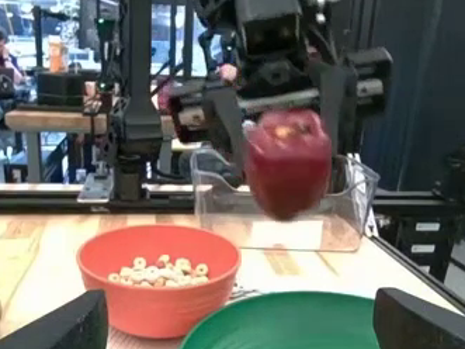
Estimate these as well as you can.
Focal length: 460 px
What about the apple, within 10 inches of the jaw tips? Answer yes or no.
Answer: Yes
